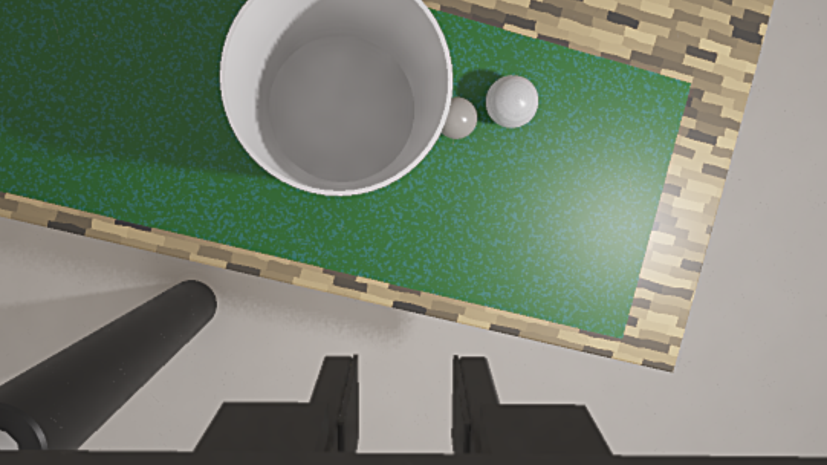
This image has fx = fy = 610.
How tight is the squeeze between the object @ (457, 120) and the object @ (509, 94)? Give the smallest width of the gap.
Around 0.01 m

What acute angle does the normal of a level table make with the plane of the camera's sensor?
Around 83 deg

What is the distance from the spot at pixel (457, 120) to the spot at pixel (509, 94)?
Around 0.05 m

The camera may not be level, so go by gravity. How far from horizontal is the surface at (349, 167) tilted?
Around 0 deg

